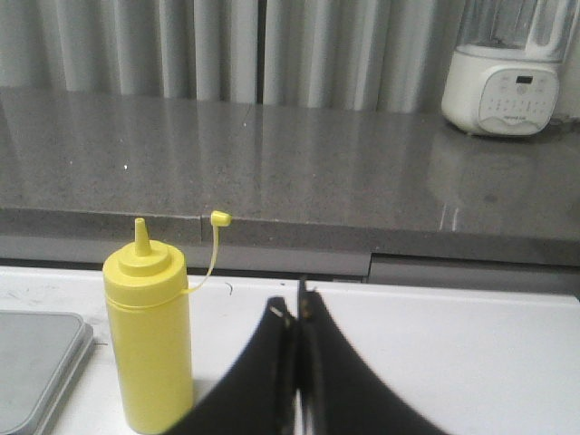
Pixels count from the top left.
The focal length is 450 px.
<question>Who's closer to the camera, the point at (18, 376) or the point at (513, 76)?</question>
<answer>Looks like the point at (18, 376).</answer>
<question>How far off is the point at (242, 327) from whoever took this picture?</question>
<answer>Around 52.0 centimetres.</answer>
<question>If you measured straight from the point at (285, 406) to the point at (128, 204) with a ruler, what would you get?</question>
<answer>About 55.4 centimetres apart.</answer>
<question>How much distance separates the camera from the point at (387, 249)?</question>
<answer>Approximately 58.0 centimetres.</answer>
